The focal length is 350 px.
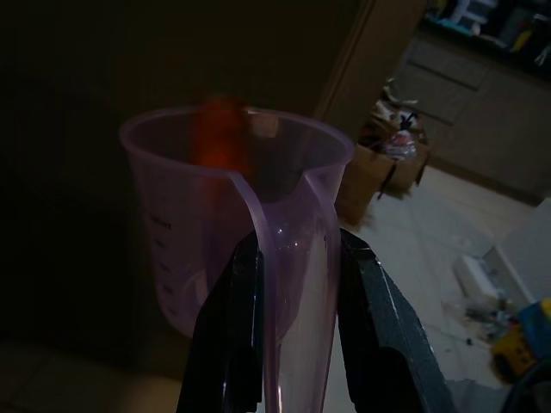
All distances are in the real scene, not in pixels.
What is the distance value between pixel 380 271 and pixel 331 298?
1.9 cm

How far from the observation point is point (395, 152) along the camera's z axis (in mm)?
1300

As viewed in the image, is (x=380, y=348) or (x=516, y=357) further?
(x=516, y=357)

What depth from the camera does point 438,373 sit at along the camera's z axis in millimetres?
62

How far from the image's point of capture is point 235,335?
0.216 ft

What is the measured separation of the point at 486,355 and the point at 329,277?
4.251 ft

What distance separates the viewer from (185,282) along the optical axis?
0.14 meters

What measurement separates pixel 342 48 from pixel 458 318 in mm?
1190

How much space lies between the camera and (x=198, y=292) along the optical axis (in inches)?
5.39

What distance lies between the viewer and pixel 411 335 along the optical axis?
0.07 meters

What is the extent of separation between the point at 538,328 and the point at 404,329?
1207 millimetres

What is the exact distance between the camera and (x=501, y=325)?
1204 mm

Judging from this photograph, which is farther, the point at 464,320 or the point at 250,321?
the point at 464,320

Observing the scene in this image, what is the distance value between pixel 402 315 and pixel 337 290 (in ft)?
0.07

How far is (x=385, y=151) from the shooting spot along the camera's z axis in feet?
4.23

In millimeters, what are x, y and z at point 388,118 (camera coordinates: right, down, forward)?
(412, -326, 1308)

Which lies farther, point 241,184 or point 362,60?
point 362,60

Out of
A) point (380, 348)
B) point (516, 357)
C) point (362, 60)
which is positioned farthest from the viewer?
point (516, 357)

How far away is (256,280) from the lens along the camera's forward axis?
77mm

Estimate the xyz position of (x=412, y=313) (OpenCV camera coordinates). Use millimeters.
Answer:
(27, 22, 71)

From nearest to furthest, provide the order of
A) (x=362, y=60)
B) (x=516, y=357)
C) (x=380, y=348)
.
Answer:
(x=380, y=348)
(x=362, y=60)
(x=516, y=357)

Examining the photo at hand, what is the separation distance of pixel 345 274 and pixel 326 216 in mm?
17

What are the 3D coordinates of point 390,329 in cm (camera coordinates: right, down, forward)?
(2.2, 2.4, 6.7)
